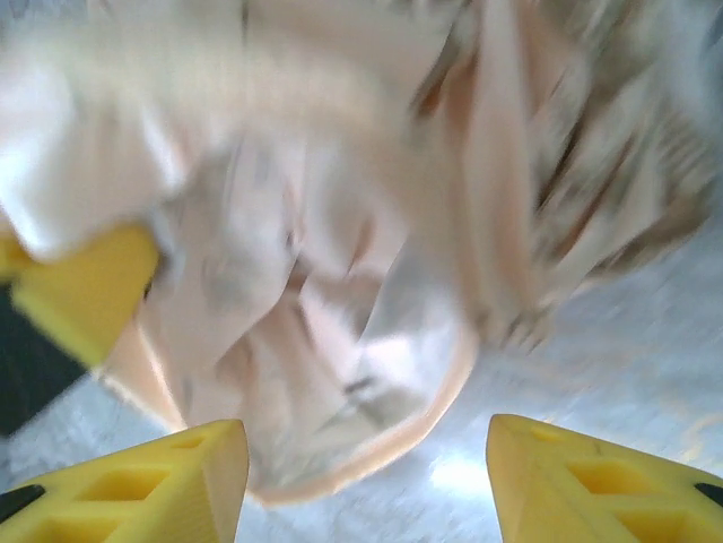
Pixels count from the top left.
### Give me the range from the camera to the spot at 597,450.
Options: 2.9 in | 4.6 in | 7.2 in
2.9 in

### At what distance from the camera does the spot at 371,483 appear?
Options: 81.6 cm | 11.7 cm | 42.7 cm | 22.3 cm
22.3 cm

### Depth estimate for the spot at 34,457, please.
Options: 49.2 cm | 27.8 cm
49.2 cm

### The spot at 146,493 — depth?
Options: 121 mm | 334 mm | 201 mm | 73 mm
73 mm

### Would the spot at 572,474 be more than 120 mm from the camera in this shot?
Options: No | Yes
No

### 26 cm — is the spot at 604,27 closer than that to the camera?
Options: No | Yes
Yes

